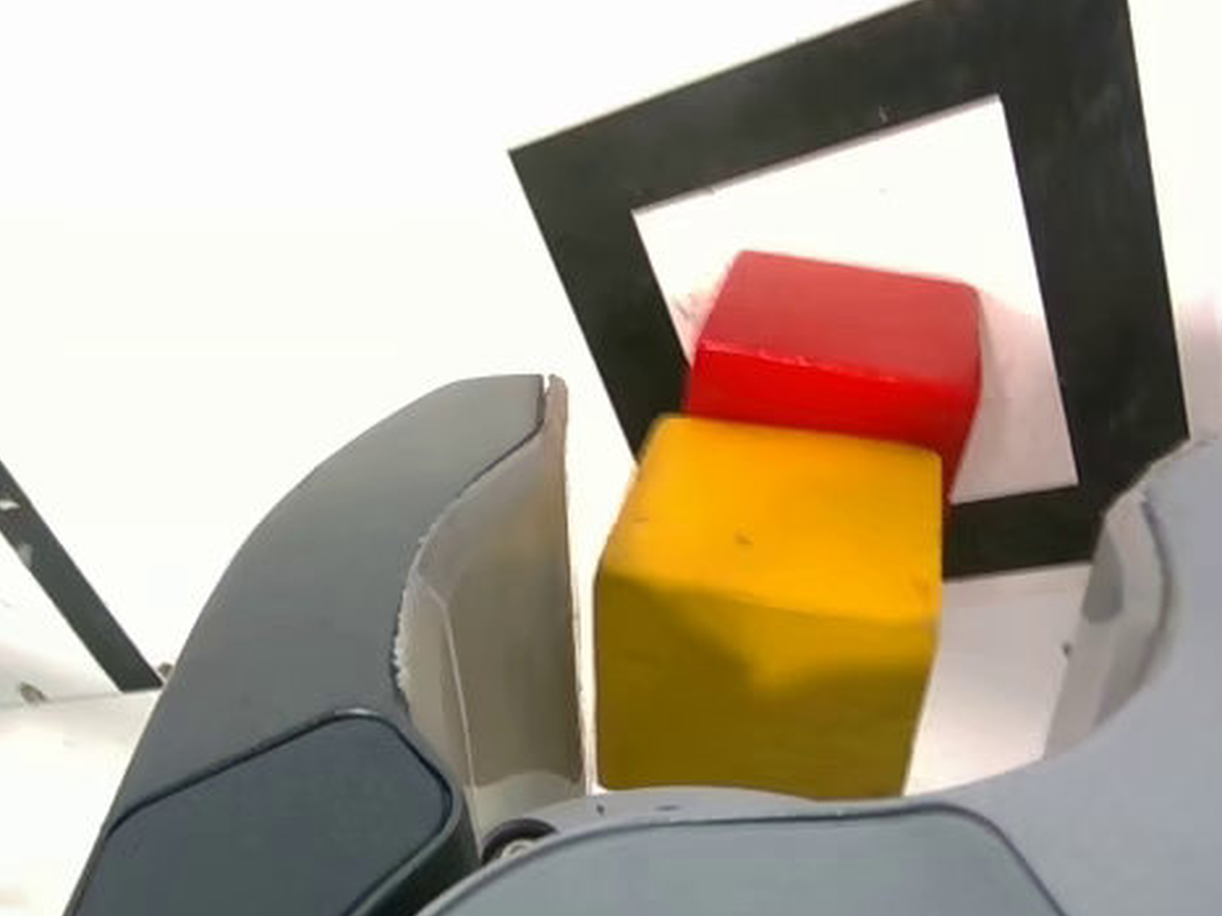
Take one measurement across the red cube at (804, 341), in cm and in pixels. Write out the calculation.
True size ≈ 4.1 cm
Edge pixels: (706, 311), (979, 396)
Apparent size = √((979 - 706)² + (396 - 311)²) = 286 px
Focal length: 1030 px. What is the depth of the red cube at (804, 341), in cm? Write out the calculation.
Depth = focal length · true size / apparent size = 1030 · 4.1 / 286 = 14.8 cm
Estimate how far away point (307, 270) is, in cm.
20.8
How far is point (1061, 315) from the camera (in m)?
0.168
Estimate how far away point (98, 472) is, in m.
0.261
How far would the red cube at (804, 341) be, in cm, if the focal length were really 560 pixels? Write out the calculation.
Depth = focal length · true size / apparent size = 560 · 4.1 / 286 = 8.0 cm
